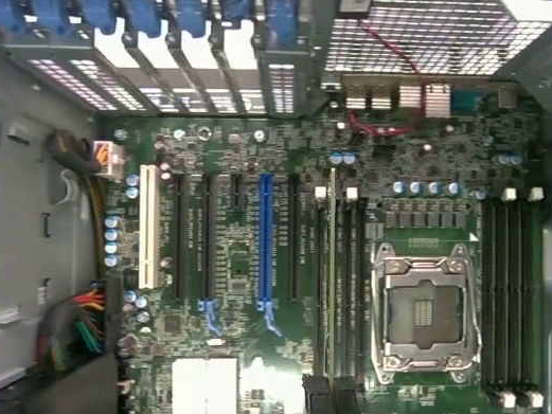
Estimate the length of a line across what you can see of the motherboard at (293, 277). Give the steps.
Physical span ≈ 30.8 cm
Edge pixels: (123, 280), (539, 274)
Span in pixels = sqrt((539 - 123)^2 + (280 - 274)^2) = 416 px
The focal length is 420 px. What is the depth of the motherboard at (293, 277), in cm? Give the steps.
Depth = focal length * physical span / span in pixels = 420 * 30.8 / 416 = 31.1 cm
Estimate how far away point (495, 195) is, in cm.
30.1
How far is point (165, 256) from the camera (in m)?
0.304
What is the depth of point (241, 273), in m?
0.306
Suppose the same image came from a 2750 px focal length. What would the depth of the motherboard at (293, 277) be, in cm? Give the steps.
Depth = focal length * physical span / span in pixels = 2750 * 30.8 / 416 = 203.6 cm
